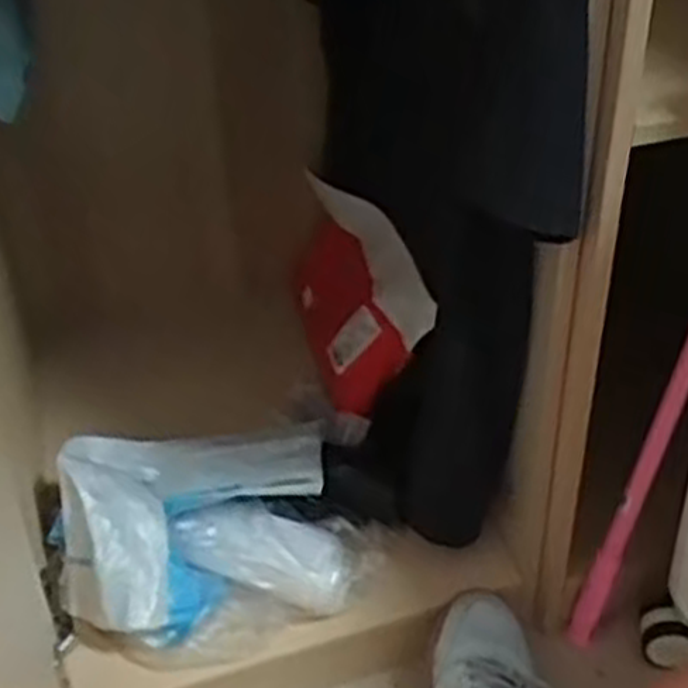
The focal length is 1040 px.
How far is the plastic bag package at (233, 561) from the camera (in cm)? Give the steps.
Opposite edges: (52, 542), (379, 542)
Actual size ≈ 30.1 cm
Size in the image = 379 - 52 = 327 px
Depth = focal length × actual size / size in the image = 1040 × 30.1 / 327 = 95.7 cm
